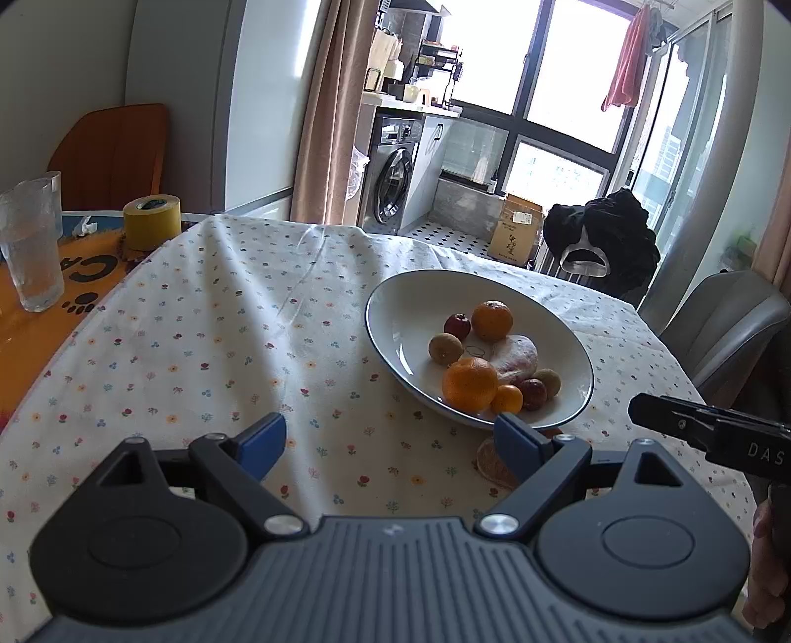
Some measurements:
1. After the wrist spins the camera half a turn around its viewing axis, where would the small orange near (493, 320) be relative to the yellow tape roll: left or right?
left
2. If the image were flipped so that up becomes down, which side of the small orange near (493, 320) would the yellow tape roll be on, left or right?
left
3. If this image loads line by line from the top down, which of the small orange near (493, 320) or the yellow tape roll appears on screen first?
the yellow tape roll
